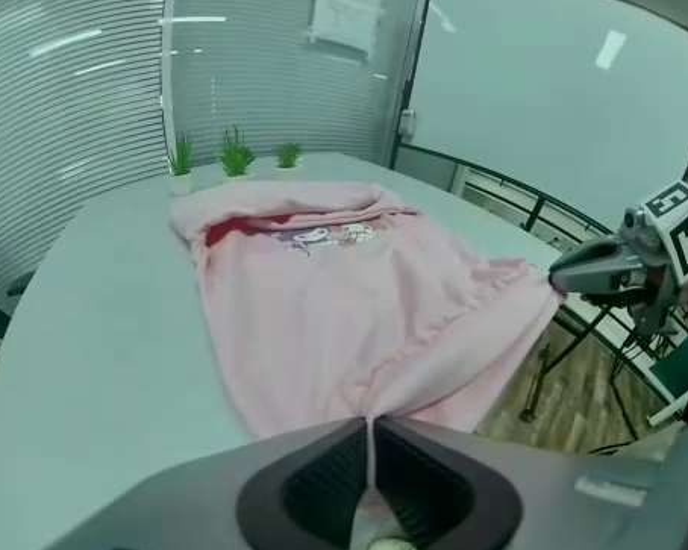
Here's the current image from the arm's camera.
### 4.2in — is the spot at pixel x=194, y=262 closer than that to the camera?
No

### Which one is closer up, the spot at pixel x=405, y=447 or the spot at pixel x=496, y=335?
spot at pixel x=405, y=447

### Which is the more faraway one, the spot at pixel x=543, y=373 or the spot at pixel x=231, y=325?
spot at pixel x=543, y=373

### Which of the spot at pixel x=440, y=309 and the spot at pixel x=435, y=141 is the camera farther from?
spot at pixel x=435, y=141

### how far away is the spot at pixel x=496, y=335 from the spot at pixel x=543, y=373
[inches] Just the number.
55.5

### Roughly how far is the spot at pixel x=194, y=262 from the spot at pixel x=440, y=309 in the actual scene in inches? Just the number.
10.7

